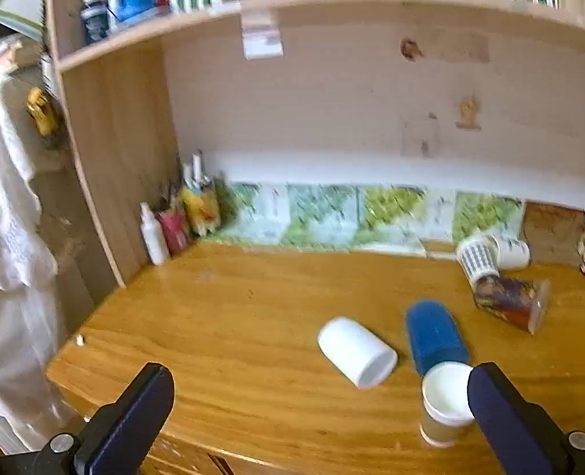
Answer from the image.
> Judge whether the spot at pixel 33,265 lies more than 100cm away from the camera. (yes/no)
no
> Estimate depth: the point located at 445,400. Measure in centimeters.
~30.9cm
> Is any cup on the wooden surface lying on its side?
Yes, at least one is.
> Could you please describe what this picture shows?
The picture shows a wooden desk with several cups on its right side, a few bottles in the back left corner, and two dark gripper fingers in the foreground.
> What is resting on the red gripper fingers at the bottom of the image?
The gripper fingers are black rather than red.
